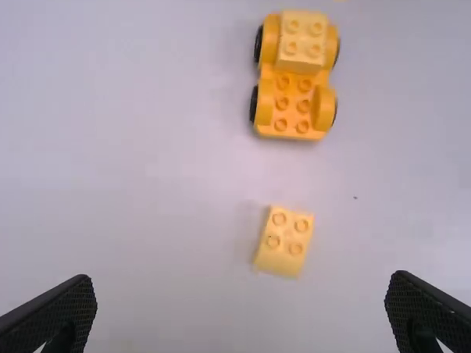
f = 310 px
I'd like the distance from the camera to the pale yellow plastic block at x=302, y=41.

8.1 inches from the camera.

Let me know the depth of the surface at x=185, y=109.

I'd say 9.4 inches.

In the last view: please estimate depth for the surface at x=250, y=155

I'd say 9.3 inches.

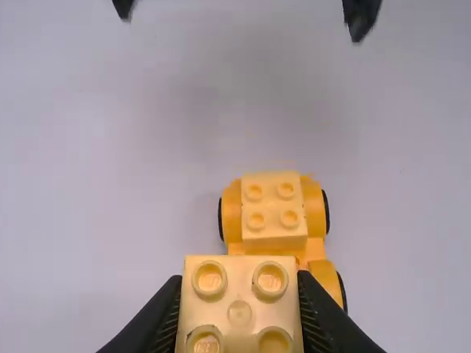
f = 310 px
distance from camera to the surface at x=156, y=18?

The surface at x=156, y=18 sits about 14.0 inches away.

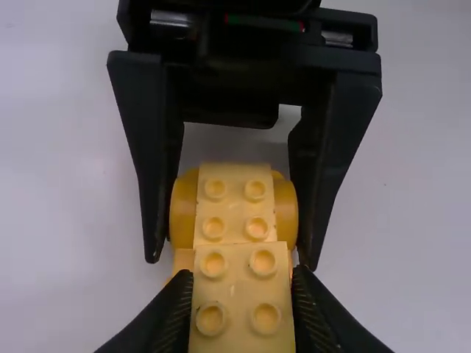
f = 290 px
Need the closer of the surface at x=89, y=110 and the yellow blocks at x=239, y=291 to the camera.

The yellow blocks at x=239, y=291 is closer to the camera.

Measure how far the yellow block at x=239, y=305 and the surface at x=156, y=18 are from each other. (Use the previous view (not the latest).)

Around 14.2 inches.

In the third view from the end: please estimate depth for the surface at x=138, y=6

About 9.7 inches from the camera.

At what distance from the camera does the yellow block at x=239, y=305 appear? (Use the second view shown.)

Looks like 3.2 inches.

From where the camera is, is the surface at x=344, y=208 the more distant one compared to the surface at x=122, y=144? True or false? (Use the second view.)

False.

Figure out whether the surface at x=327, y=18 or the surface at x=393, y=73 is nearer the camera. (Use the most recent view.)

The surface at x=327, y=18 is closer to the camera.

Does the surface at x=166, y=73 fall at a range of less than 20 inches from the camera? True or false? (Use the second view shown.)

True.

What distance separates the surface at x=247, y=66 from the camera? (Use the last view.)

The surface at x=247, y=66 sits about 4.0 inches away.

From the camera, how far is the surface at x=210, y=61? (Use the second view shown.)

About 11.7 inches.

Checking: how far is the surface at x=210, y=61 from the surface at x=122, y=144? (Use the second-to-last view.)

Somewhere around 4.6 inches.

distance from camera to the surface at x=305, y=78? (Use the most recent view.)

4.2 inches or so.

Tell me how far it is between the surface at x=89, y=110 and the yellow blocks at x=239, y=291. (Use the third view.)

Straight line: 6.0 inches.

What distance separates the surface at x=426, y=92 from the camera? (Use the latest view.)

About 8.5 inches from the camera.

